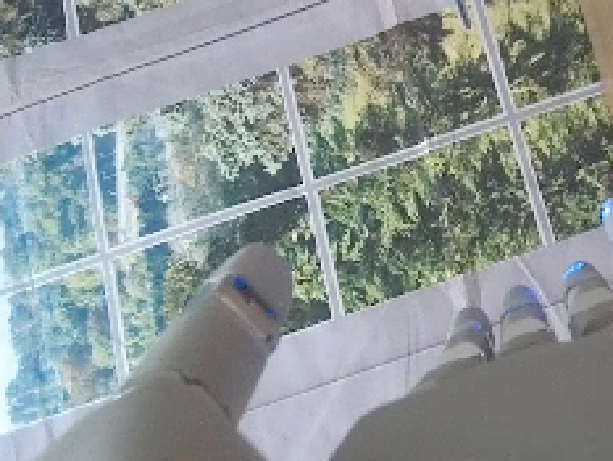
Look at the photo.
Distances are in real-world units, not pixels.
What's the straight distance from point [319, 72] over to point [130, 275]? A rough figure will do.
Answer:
244 mm.
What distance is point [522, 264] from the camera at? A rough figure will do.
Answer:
493 mm.
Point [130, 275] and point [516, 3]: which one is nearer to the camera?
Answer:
Point [516, 3].
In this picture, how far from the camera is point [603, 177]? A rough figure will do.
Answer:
478 mm.
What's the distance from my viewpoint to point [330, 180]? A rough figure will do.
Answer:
569 mm.
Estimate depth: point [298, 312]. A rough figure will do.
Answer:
557 mm.
